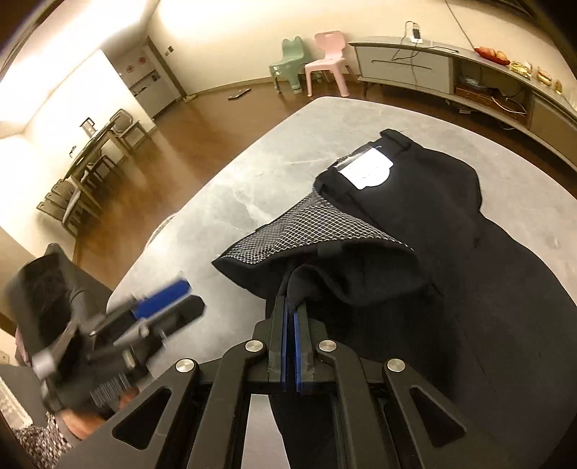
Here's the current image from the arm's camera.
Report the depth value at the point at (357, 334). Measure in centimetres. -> Roughly 15.7 centimetres.
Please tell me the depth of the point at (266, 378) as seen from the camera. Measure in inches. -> Roughly 2.6 inches.
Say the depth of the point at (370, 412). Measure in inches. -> Roughly 1.8 inches.
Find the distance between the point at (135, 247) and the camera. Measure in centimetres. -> Roughly 145.6 centimetres.
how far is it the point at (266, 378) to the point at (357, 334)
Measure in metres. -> Roughly 0.112 metres.
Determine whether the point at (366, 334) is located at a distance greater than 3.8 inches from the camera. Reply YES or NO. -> YES.
